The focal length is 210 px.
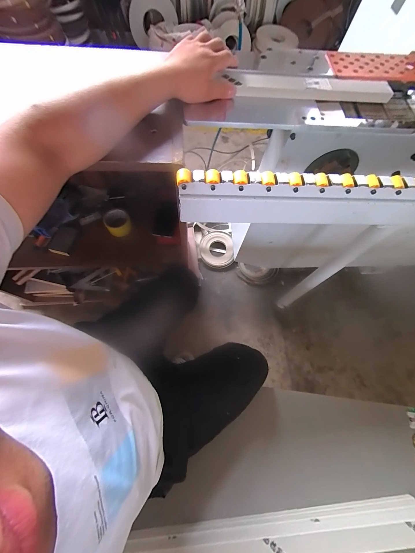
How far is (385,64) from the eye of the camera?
15.85 inches

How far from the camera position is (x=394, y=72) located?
1.311 feet

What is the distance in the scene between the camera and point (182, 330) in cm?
120.0

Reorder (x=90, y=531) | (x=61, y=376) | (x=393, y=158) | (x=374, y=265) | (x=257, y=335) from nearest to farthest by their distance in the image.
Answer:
(x=90, y=531), (x=61, y=376), (x=393, y=158), (x=257, y=335), (x=374, y=265)

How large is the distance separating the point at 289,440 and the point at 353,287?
1116 millimetres

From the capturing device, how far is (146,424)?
1.218 feet

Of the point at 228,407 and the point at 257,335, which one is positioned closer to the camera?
the point at 228,407

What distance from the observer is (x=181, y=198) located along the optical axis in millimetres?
386

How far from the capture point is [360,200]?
16.15 inches

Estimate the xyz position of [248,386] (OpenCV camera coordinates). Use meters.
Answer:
(0.113, 0.301, 0.580)

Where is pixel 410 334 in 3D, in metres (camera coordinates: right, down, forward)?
(1.163, 0.331, 1.215)

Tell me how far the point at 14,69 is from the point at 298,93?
0.691 meters

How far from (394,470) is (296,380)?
0.428 m

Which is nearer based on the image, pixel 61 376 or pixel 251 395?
pixel 61 376

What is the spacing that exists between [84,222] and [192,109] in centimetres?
56.9

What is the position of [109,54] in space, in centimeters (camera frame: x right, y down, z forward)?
(-23.0, -52.4, 50.0)

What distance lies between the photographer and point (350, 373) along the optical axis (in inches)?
45.68

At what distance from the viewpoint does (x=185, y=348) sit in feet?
3.799

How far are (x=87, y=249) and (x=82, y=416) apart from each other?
0.647 meters

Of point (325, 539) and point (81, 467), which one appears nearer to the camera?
point (81, 467)

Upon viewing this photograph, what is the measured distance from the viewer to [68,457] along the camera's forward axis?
212 mm

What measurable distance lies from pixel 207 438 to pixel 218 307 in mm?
772

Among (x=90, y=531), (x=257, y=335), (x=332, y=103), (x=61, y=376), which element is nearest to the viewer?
(x=90, y=531)
